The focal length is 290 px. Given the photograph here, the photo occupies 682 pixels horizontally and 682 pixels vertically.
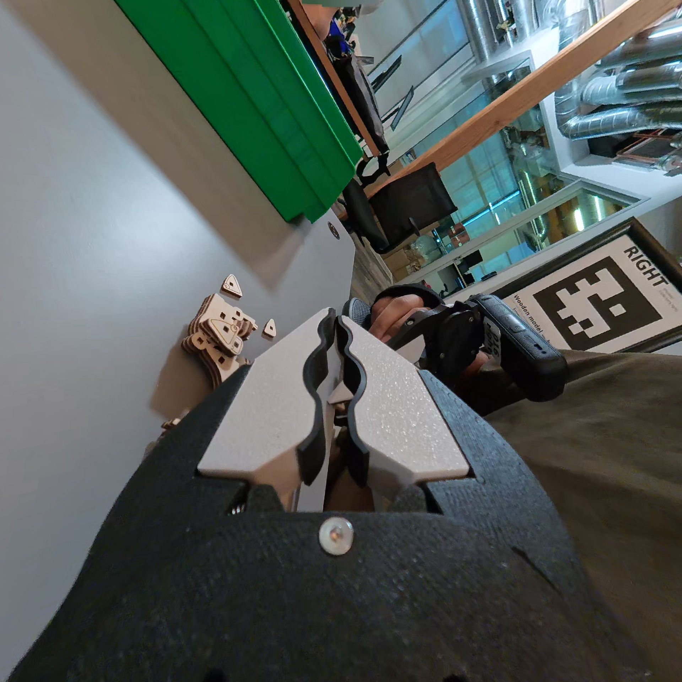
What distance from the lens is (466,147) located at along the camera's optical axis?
2289 millimetres

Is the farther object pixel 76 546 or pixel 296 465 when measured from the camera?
pixel 76 546

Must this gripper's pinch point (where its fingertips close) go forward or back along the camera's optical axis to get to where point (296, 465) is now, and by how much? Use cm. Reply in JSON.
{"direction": "back", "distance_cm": 8.4}

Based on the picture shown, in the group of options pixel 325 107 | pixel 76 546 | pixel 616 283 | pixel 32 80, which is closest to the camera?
pixel 76 546

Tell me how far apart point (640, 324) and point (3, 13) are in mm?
865

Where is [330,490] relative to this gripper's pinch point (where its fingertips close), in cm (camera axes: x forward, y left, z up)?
(8.2, 0.9, -13.7)

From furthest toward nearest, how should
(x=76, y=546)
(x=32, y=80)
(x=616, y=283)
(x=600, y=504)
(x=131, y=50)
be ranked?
(x=616, y=283) → (x=131, y=50) → (x=600, y=504) → (x=32, y=80) → (x=76, y=546)

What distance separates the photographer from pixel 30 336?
0.11 meters

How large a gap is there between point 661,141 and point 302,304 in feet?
13.78

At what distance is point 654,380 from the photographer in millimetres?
260

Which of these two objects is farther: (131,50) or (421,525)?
(131,50)

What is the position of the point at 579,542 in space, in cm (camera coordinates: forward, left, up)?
(19.2, -16.0, -13.5)

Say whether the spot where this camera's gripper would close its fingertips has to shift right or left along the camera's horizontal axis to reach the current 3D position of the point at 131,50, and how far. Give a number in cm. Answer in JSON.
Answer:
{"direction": "left", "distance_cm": 17.5}

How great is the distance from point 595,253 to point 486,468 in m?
0.75

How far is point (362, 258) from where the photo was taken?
11.170 ft

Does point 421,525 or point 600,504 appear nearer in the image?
point 421,525

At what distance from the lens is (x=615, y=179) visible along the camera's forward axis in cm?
276.8

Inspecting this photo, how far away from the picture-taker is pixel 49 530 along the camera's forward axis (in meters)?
0.09

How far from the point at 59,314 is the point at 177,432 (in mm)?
96

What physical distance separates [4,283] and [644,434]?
39.9 cm

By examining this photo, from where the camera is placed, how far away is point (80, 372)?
11.7 centimetres

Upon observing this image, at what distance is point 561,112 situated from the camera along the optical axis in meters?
2.97

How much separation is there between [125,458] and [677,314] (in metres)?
0.82

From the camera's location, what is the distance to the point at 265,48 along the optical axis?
0.25m

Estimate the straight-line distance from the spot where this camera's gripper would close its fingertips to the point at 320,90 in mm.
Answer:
434

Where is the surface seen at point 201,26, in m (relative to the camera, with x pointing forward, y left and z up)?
(0.248, 0.120, 0.272)

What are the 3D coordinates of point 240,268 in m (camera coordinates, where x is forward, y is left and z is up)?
(0.235, 0.083, 0.059)
